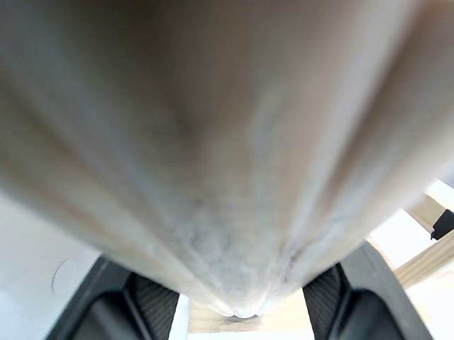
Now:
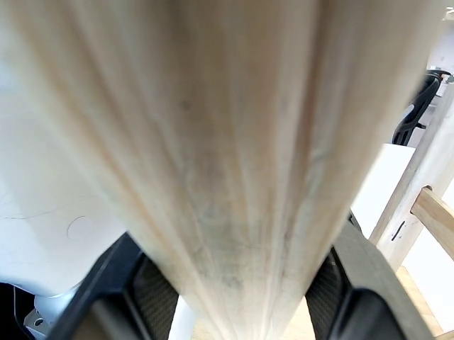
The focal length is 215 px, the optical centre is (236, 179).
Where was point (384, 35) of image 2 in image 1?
out of view
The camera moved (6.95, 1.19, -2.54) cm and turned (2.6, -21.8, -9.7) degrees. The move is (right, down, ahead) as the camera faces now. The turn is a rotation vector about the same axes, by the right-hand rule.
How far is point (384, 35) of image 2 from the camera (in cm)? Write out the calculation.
Same point in image 1: out of view, so can't triangulate
Depth by eye ≈ 5.9 cm
